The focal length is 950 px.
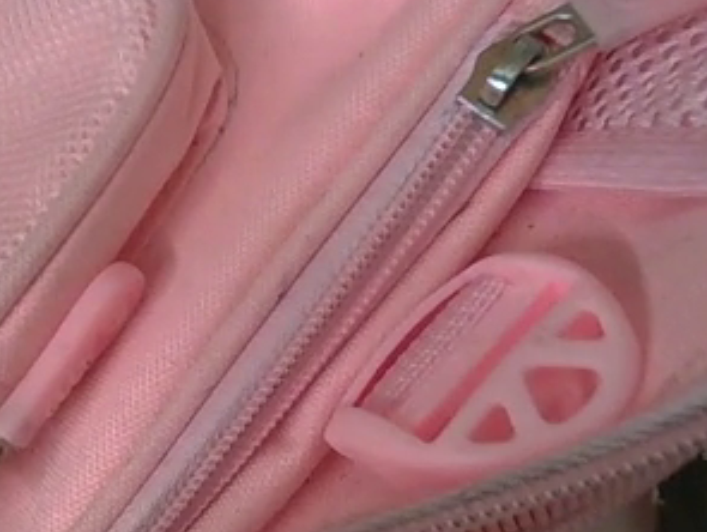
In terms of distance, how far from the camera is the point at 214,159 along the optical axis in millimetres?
146

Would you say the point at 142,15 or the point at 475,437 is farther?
the point at 142,15

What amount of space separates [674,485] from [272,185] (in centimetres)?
7.7

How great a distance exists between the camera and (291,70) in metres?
0.148

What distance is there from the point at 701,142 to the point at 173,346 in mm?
72

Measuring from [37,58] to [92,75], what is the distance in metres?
0.012

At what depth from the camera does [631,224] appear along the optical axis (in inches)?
5.01

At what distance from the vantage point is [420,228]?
0.128m

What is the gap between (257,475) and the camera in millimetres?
123

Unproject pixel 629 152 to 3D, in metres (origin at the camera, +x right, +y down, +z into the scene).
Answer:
(0.035, -0.014, 0.129)

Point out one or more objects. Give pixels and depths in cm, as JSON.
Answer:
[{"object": "round pink rubber tag", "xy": [494, 367], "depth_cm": 11.9}]

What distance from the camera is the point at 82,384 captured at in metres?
0.132

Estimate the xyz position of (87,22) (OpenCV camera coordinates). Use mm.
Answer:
(-41, -37, 148)

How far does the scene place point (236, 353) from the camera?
12.3 centimetres

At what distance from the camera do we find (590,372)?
0.382 ft

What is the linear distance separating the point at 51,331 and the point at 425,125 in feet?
0.192

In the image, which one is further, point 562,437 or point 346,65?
point 346,65
